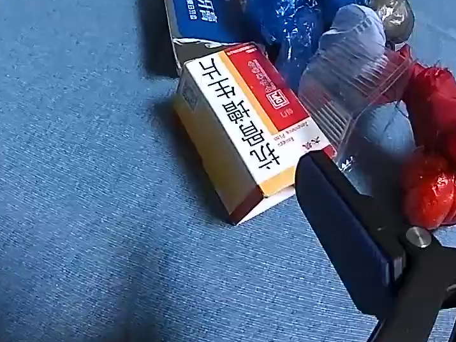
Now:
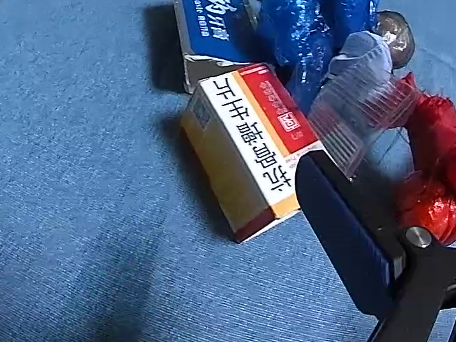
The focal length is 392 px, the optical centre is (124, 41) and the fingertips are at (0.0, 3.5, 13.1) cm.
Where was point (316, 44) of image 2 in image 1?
[303, 20]
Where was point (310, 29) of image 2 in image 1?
[296, 5]
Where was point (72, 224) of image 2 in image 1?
[67, 210]
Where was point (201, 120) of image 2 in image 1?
[190, 102]
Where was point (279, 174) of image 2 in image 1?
[266, 152]
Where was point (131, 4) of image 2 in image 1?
out of view
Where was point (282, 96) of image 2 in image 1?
[271, 74]
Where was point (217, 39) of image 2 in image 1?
[205, 21]
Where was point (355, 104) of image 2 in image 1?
[347, 79]
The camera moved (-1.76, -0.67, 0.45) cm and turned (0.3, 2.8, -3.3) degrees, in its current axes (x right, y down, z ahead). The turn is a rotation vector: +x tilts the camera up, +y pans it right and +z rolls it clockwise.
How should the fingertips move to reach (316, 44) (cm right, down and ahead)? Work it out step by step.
In image 1: (303, 20)
Lens distortion: too large to triangulate
Depth by eye: about 19.9 cm
Right of the camera: about 10.6 cm
Down from the camera: about 0.2 cm
Offset = (right, down, depth) - fingertips = (10.6, 0.2, 19.9) - (0.0, 3.5, 13.1) = (10.6, -3.3, 6.8) cm
If I closed now, would that point be between the fingertips? no
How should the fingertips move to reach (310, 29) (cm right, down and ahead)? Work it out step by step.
In image 1: (296, 5)
Lens distortion: too large to triangulate
Depth by eye: about 20.1 cm
Right of the camera: about 10.3 cm
Down from the camera: about -0.7 cm
Offset = (right, down, depth) - fingertips = (10.3, -0.7, 20.1) - (0.0, 3.5, 13.1) = (10.3, -4.2, 7.0) cm
If I closed now, would that point be between the fingertips? no
